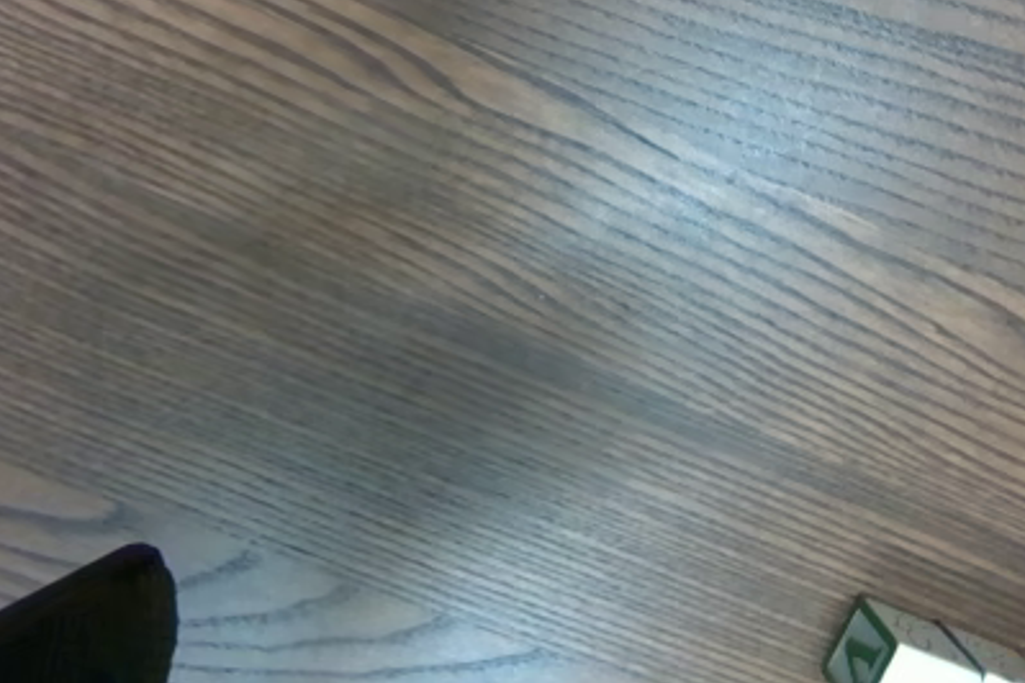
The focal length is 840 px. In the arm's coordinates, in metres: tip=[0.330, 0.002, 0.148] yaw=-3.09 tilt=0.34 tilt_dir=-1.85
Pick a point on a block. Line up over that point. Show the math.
Block: at (900, 674)
Going straight down, the gripper lands at: (537, 341)
Error right in the picture ≈ 0.105 m
Error up in the picture ≈ -0.096 m
Picture right, in the arm's axes = (cos(yaw), sin(yaw)) = (cos(-3.09), sin(-3.09)) = (-0.999, -0.052)
Picture up, in the arm's axes = (-sin(yaw), cos(yaw)) = (0.052, -0.999)
Move = error right × picture right + error up × picture up = 0.105 × (-0.999, -0.052) + (-0.096) × (0.052, -0.999) = (-0.110, 0.090) m
New position = tip + move = (0.330, 0.002) + (-0.110, 0.090) = (0.220, 0.092) m
Distance to move = √((-0.110)² + 0.090²) = 0.142 m
Lined up before moving (within 0.02 m)? 0.142 ≥ 0.02, so no
